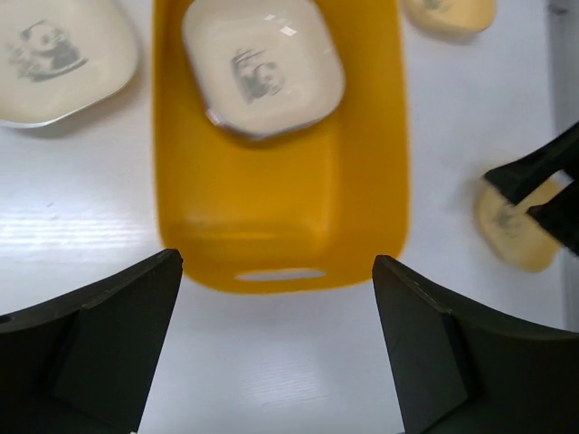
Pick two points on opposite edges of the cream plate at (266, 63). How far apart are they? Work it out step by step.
True span ≈ 13.9 cm
Edges: (197, 79), (331, 39)
Apparent span = √((331 - 197)² + (79 - 39)²) = 140 px
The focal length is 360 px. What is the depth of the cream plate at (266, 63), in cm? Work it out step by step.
Distance from the camera = focal length · true span / apparent span = 360 · 13.9 / 140 = 35.7 cm
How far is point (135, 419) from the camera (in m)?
0.110
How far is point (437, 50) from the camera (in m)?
0.487
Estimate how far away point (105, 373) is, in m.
0.091
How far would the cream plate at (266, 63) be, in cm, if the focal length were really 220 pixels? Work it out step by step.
Distance from the camera = focal length · true span / apparent span = 220 · 13.9 / 140 = 21.8 cm
